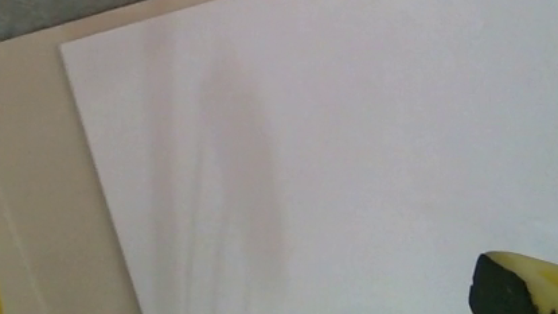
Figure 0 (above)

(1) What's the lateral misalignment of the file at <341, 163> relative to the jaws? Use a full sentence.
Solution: The left-right offset of the file at <341, 163> with respect to the end effector is 34 mm to the right.
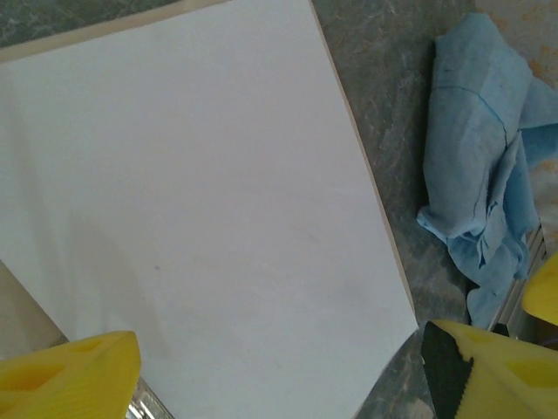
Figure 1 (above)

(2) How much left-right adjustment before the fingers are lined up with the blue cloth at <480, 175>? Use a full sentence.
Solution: Lining my fingers up with the blue cloth at <480, 175> takes a sideways move of 169 mm to the right.
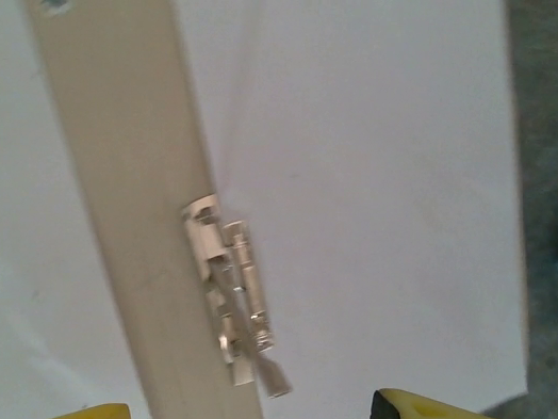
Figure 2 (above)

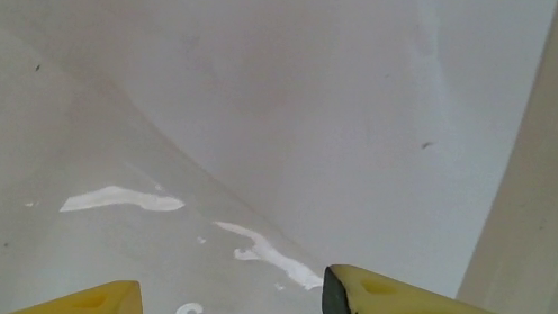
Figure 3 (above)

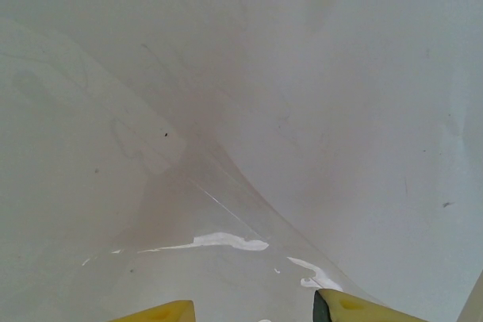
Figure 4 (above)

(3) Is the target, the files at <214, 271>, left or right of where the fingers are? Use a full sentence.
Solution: The files at <214, 271> lies to the gripper's left.
